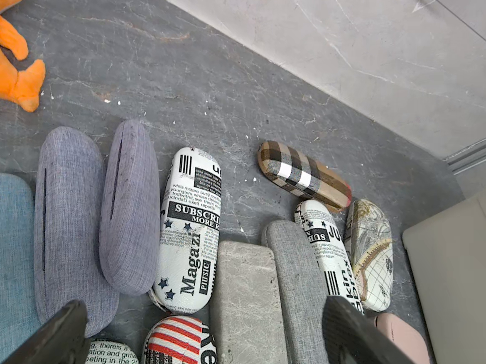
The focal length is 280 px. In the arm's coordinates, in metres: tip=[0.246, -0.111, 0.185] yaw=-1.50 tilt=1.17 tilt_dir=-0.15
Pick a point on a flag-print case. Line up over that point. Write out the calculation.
Flag-print case: at (180, 354)
Going straight down, the gripper lands at: (116, 354)
Offset right in the picture ≈ 0.047 m
Offset up in the picture ≈ 0.001 m
Picture right, in the arm's axes = (cos(yaw), sin(yaw)) = (cos(-1.50), sin(-1.50)) = (0.071, -0.997)
Picture up, in the arm's axes = (-sin(yaw), cos(yaw)) = (0.997, 0.071)
Move = offset right * picture right + offset up * picture up = 0.047 * (0.071, -0.997) + 0.001 * (0.997, 0.071) = (0.004, -0.047) m
Target = tip + move = (0.246, -0.111) + (0.004, -0.047) = (0.250, -0.158) m
Length of the move = sqrt(0.004^2 + (-0.047)^2) = 0.047 m
Lined up already (within 0.02 m)? 0.047 >= 0.02, so no
